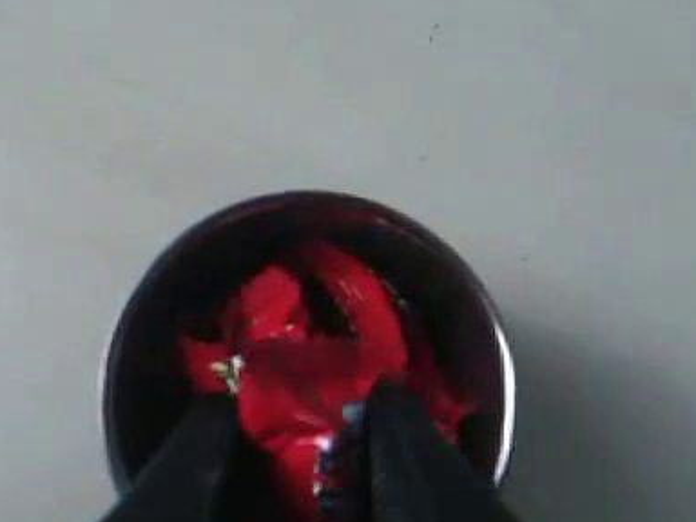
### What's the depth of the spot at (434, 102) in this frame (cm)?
23.7 centimeters.

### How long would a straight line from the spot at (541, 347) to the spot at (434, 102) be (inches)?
2.7 inches.

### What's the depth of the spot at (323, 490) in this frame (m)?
0.104 meters.

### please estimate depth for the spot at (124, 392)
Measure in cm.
14.0 centimeters.

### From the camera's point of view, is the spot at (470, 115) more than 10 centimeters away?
Yes.

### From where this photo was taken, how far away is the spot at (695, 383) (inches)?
8.7 inches.

